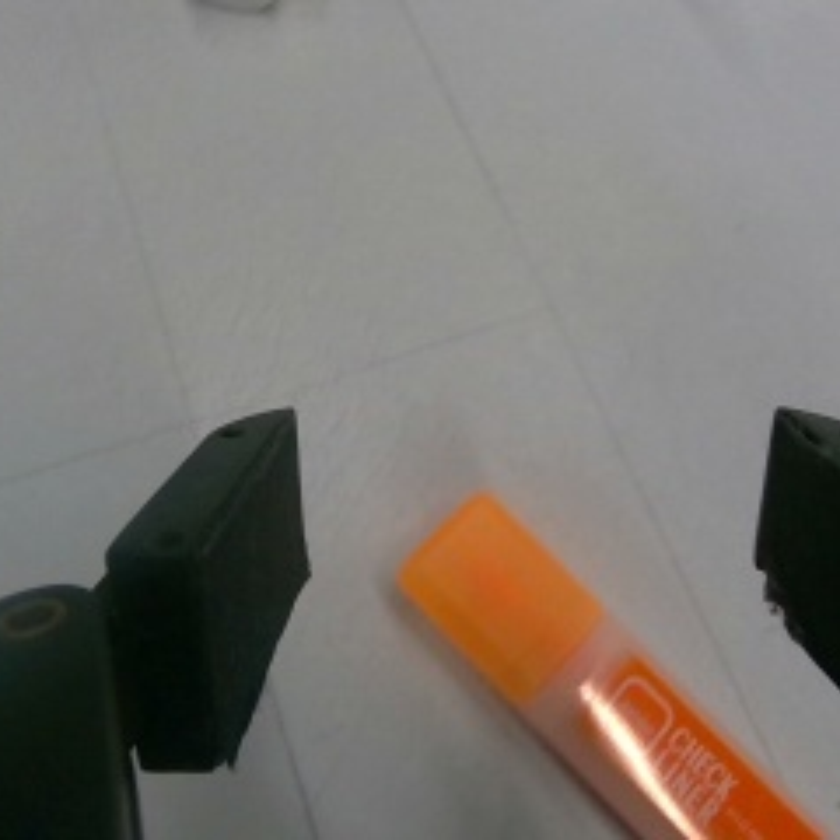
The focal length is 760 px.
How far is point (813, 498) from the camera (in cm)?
8.8
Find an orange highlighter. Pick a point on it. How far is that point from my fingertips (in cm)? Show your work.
Where the fingertips would meet: pixel (524, 463), depth ≈ 11.2 cm
Orange highlighter: pixel (533, 631), depth ≈ 15.0 cm
Forward = object depth − fingertip depth = 15.0 − 11.2 = 3.8 cm
Right of the fingertips ≈ 0.5 cm
Down from the fingertips ≈ 3.5 cm
Total distance = √(forward² + right² + down²) = √(3.8² + 0.5² + 3.5²) = 5.2 cm
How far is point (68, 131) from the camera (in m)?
0.202
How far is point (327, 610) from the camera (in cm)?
16.6
